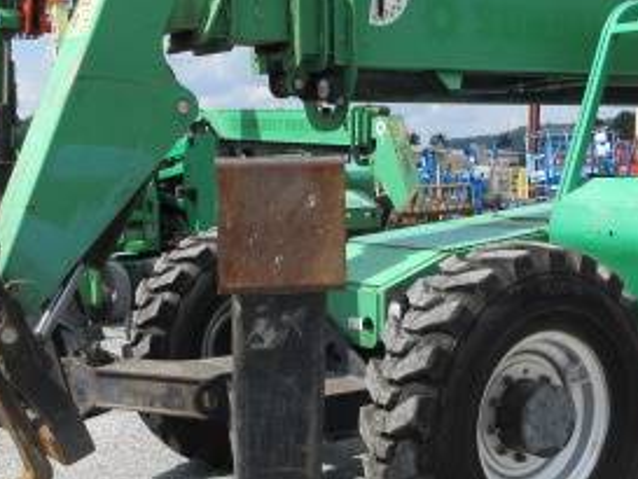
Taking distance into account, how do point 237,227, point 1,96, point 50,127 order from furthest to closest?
point 1,96, point 50,127, point 237,227

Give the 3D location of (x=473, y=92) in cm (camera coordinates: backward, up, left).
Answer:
(-631, 80, -84)

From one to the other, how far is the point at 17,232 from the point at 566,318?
2.18 metres

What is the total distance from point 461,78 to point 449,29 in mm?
303

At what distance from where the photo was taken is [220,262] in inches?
153

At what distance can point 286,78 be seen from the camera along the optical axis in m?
5.54

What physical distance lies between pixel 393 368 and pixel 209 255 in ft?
5.46

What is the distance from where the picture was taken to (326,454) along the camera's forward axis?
6.31 m

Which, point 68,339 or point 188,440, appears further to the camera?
point 188,440

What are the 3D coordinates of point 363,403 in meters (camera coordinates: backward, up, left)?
(-4.63, -0.66, -0.18)

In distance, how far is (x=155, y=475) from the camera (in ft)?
19.9

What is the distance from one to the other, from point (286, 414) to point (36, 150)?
5.04 ft

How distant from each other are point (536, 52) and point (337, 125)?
116 centimetres

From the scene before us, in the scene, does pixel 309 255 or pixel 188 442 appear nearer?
pixel 309 255

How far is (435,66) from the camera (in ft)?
18.7

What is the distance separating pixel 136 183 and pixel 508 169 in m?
23.0

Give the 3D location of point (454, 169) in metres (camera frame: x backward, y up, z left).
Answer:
(-23.38, 1.42, -2.76)

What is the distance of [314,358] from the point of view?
4059 millimetres

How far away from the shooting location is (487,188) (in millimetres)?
25147

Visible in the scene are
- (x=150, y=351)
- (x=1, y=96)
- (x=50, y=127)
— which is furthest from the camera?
(x=1, y=96)

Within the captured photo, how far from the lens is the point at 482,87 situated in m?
6.27

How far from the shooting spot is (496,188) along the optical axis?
1010 inches

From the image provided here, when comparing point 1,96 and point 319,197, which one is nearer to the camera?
point 319,197
